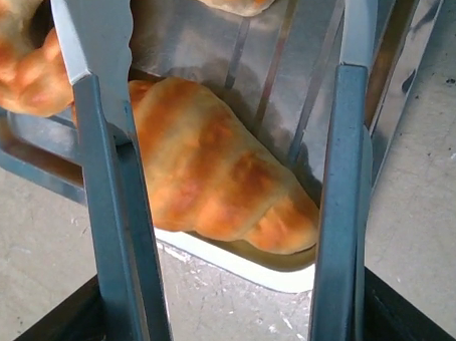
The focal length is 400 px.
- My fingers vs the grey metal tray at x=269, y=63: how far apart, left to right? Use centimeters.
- right: 1.8 cm
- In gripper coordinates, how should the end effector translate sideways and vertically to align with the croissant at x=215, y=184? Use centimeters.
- left: 0.9 cm; down: 2.4 cm
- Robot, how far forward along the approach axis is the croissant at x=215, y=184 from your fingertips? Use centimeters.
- 8.4 cm
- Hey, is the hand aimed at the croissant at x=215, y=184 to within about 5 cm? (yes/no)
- yes
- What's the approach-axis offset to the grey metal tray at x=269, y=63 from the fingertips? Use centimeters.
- 13.3 cm
